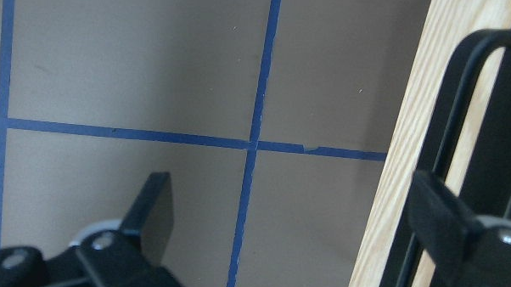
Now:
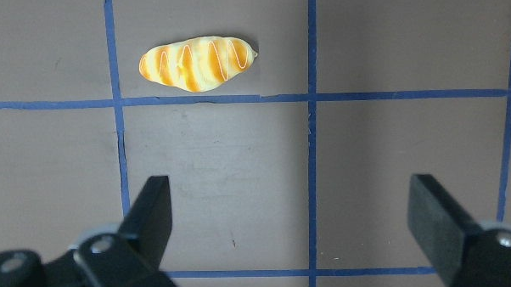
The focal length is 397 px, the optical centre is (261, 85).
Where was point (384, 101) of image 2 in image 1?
[97, 136]
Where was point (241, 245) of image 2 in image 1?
out of view
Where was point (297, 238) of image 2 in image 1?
out of view
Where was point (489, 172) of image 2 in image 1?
[221, 235]
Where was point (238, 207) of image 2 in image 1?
out of view
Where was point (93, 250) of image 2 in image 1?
on the gripper
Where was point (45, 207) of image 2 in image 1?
out of view
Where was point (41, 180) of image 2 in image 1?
out of view
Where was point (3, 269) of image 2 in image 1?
on the gripper
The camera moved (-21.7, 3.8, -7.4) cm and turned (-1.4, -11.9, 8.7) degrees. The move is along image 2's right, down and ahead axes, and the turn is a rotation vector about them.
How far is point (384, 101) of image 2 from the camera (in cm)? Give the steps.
Same point in image 1: (97, 136)
Lens distortion: small
Corrected for the turn = (97, 136) rotated by (1.4, 11.9, -8.7) degrees = (195, 140)
Parallax in x = 195 − 384 = -189 px
Pixels from centre = 195 − 261 = -66 px
Depth = (focal length × move right − pixels from centre × move ahead) / parallax = (397 × (-21.7) − (-66) × (-7.4)) / (-189) = (-8614.9 − 488.4) / (-189) = -9103.3 / (-189) = 48.2 cm
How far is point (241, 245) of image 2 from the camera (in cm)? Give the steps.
Same point in image 1: out of view, so can't triangulate
Depth by eye ≈ 52.5 cm
